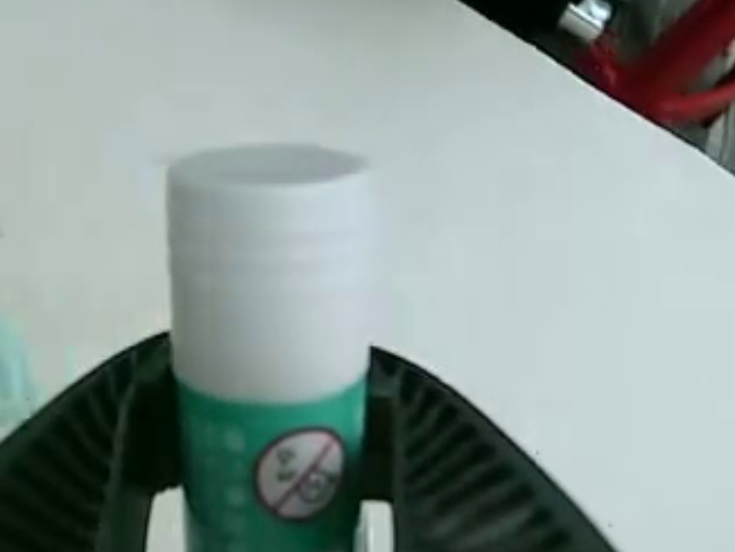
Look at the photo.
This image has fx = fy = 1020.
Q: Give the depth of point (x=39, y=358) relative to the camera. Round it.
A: It's roughly 15 inches from the lens.
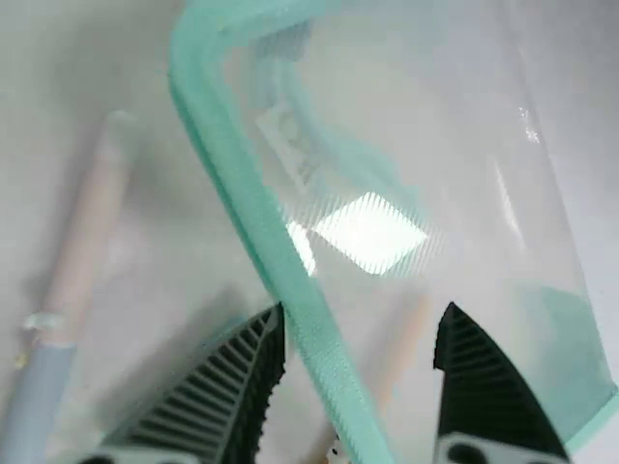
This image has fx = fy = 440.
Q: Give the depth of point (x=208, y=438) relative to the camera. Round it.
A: It's roughly 3 inches from the lens.
